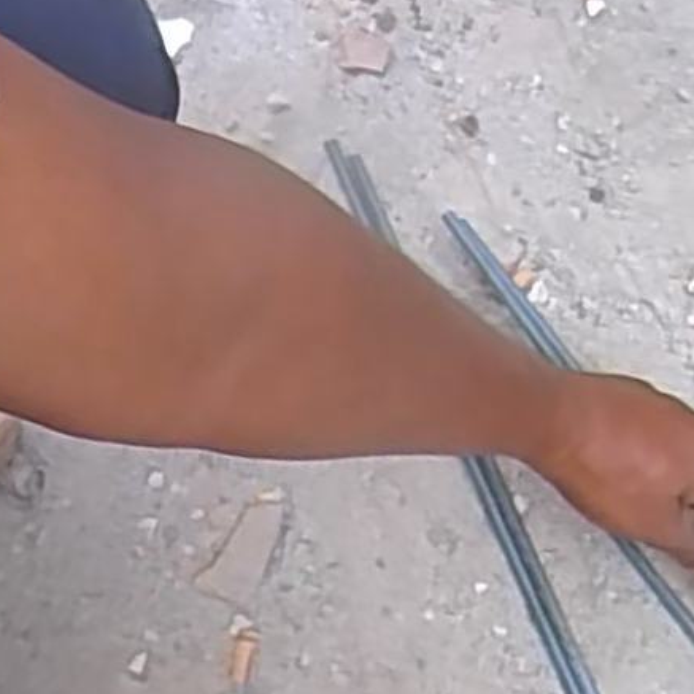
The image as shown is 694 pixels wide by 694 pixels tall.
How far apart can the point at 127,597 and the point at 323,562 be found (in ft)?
0.346

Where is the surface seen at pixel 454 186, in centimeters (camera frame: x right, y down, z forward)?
(6.8, -10.1, 72.1)

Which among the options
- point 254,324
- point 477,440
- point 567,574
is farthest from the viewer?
point 567,574

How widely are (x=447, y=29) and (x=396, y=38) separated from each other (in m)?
0.035

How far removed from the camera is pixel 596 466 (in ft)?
1.770

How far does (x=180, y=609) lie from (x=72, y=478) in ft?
0.317

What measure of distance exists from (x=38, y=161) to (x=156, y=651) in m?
0.424

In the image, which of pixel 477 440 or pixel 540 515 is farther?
pixel 540 515

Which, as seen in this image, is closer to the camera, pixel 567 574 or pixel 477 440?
pixel 477 440

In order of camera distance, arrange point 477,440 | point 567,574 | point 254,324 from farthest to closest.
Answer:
point 567,574
point 477,440
point 254,324

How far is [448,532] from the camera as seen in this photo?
0.652 meters

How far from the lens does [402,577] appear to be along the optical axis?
2.128ft

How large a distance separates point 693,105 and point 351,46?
22.8 centimetres

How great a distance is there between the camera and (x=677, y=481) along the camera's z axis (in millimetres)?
553

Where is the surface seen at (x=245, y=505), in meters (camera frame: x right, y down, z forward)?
(-0.055, 0.087, 0.668)

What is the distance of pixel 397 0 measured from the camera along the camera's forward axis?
76.7cm

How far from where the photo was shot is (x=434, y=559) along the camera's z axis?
2.130ft

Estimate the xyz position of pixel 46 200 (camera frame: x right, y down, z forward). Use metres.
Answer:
(-0.069, -0.034, 0.274)

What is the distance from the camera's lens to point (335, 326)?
1.191ft

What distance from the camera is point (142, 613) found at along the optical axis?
25.68 inches

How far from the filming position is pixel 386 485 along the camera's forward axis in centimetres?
66.5

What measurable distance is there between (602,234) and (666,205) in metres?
0.046
